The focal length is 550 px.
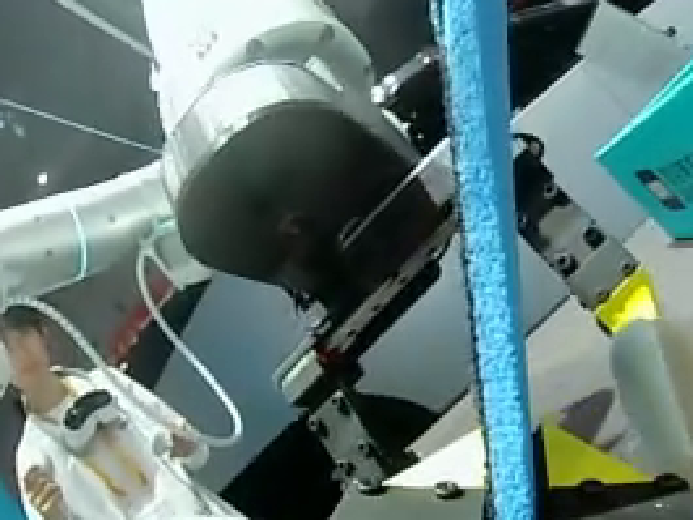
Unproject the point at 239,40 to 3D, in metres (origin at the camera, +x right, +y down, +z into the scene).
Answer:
(-0.051, -0.092, 0.225)

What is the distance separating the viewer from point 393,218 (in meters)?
0.185

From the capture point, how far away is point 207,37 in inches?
9.40

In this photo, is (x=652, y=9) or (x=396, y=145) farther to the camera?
(x=652, y=9)

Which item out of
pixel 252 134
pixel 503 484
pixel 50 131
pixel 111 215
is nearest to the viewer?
pixel 503 484

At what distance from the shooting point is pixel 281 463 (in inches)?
105.03

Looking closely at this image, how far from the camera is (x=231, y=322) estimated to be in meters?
2.853

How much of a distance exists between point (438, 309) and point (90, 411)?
1.699 meters

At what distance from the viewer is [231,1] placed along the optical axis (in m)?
0.244

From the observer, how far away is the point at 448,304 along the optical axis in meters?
2.509

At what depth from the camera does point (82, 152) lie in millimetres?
5231

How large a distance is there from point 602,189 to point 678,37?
893 mm

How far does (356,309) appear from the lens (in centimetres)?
20.4

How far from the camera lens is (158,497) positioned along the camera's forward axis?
1.138 m

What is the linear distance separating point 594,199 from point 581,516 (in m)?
2.590

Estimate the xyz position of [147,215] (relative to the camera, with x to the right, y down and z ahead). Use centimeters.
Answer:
(-25.4, -5.1, 66.9)

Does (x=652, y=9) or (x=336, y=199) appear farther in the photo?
(x=652, y=9)

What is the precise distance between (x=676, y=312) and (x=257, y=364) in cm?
255.1

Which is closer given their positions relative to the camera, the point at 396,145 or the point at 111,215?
the point at 396,145

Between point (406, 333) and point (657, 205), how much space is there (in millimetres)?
2070

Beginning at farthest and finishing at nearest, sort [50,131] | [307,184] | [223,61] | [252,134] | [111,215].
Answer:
1. [50,131]
2. [111,215]
3. [223,61]
4. [307,184]
5. [252,134]

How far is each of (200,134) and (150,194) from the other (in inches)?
22.11

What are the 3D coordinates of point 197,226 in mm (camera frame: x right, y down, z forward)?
(-46, -10, 166)
